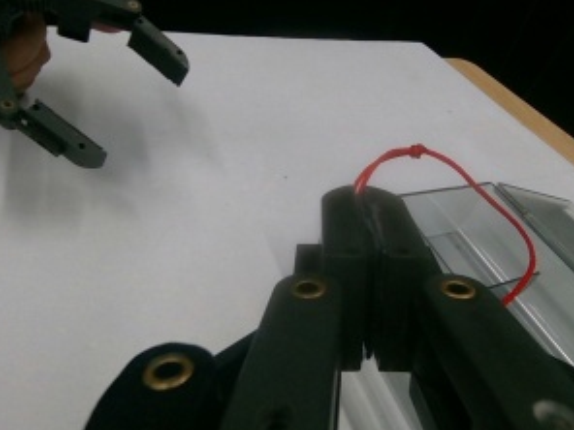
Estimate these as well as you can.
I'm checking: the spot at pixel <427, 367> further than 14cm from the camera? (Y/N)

N.

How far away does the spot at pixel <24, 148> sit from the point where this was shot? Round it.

28cm, roughly.

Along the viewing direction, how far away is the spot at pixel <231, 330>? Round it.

Approximately 21cm.

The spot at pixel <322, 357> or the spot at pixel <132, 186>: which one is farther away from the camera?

The spot at pixel <132, 186> is the more distant one.

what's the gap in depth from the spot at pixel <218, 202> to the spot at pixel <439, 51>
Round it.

About 109cm further away.

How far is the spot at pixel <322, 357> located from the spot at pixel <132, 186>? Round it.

Straight line: 24cm.

